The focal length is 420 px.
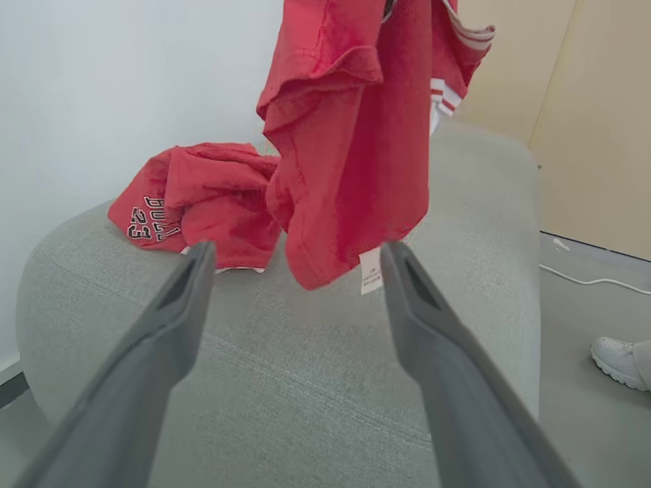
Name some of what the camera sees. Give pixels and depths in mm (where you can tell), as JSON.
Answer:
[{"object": "hanging jersey", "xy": [354, 127]}, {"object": "sofa", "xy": [302, 394], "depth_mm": 336}, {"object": "cable", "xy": [628, 284]}]

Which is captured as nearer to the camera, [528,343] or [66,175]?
[528,343]

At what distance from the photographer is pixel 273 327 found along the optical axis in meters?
0.365

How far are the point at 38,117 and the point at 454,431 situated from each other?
62.9 centimetres

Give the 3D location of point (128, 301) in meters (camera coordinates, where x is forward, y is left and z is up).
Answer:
(0.383, 0.188, -0.055)

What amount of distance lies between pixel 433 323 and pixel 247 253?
12.46 inches

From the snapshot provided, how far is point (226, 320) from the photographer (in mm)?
368

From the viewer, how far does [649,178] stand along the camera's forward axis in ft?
4.132

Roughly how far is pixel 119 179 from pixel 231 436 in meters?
0.496

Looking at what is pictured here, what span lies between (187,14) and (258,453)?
27.16 inches

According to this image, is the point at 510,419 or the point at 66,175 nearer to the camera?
the point at 510,419

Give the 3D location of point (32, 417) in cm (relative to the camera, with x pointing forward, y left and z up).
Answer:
(56.8, 42.7, -25.5)

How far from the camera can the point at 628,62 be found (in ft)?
3.808

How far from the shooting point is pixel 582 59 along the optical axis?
1199mm

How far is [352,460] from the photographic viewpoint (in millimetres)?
319

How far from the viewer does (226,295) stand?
383 mm

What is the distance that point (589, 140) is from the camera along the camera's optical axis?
1280 millimetres

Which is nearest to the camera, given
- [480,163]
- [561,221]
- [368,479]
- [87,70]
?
[368,479]
